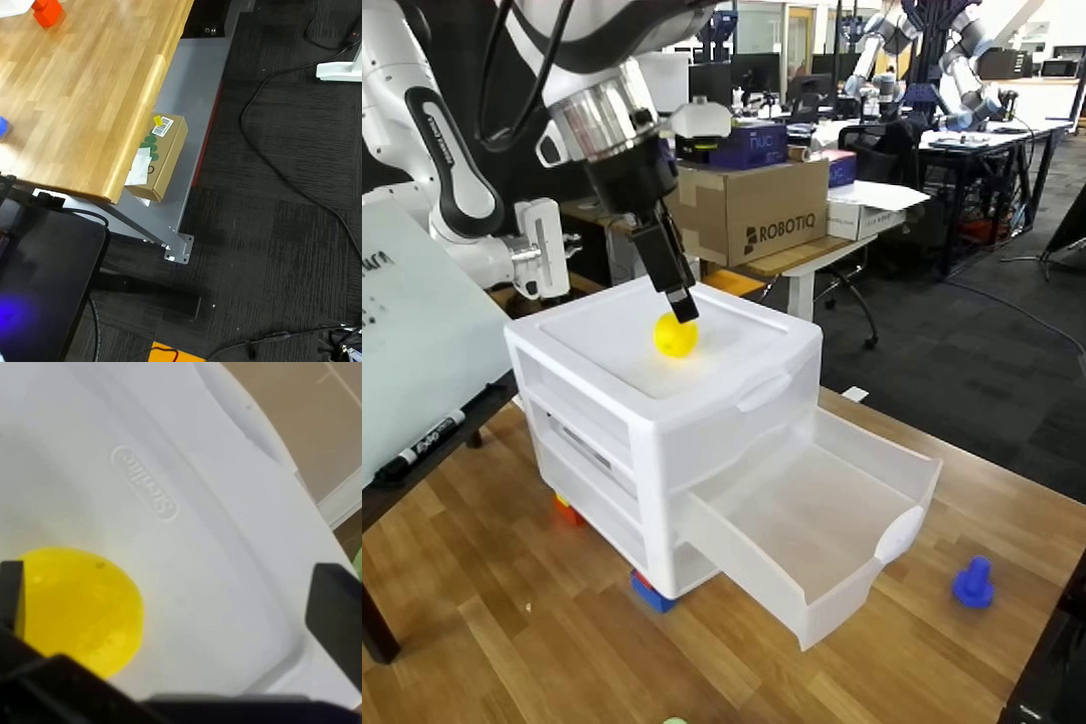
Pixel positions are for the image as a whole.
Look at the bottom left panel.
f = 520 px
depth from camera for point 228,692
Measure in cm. Around 25 centimeters.
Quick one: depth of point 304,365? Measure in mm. 425 millimeters.
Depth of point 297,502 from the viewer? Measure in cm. Maybe 24 centimeters.
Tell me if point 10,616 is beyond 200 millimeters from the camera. nope
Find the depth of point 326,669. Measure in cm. Somewhere near 26 centimeters.
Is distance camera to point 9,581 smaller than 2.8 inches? nope
